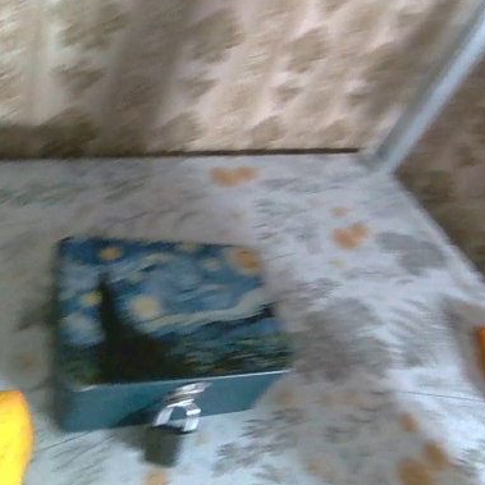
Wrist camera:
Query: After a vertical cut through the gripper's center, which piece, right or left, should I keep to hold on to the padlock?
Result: Left.
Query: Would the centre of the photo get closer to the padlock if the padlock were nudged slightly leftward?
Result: No.
